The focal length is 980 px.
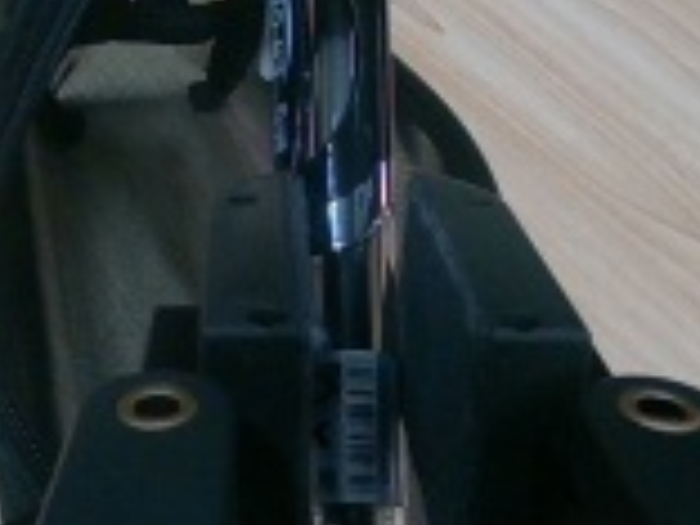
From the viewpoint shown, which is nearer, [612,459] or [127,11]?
[612,459]

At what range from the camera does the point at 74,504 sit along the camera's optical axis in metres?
0.06

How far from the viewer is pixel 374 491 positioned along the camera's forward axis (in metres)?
0.10

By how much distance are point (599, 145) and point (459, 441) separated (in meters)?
0.22

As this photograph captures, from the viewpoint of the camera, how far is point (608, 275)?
0.27m

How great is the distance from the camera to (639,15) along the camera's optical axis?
32.5cm

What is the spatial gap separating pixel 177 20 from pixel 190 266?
0.06 meters

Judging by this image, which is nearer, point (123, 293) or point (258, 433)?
point (258, 433)

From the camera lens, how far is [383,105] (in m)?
0.12

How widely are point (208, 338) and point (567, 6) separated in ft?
0.89

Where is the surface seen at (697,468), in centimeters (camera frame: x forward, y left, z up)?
(6.8, -2.3, -1.4)

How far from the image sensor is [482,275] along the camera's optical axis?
0.09 m

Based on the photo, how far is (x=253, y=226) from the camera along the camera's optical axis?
93 millimetres

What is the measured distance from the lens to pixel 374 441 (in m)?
0.10

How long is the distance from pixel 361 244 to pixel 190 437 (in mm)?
49

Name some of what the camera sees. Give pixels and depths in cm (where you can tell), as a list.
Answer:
- glossy black pen (334, 60): 11.9 cm
- open black fabric pencil case (15, 195)

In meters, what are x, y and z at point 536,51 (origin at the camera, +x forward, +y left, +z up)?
(0.305, -0.057, 0.065)

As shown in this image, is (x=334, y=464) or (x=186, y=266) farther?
(x=186, y=266)
